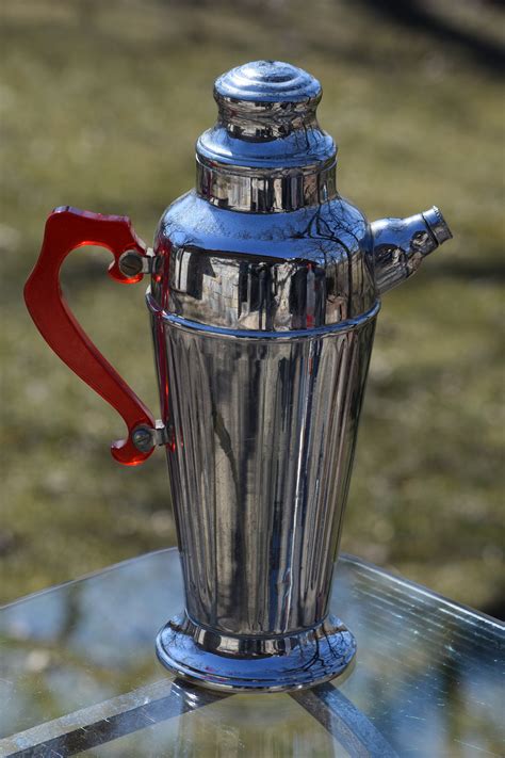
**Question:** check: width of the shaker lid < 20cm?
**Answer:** Yes.

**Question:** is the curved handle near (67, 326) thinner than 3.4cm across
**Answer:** No.

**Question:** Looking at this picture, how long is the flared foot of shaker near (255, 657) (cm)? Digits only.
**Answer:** 10.0

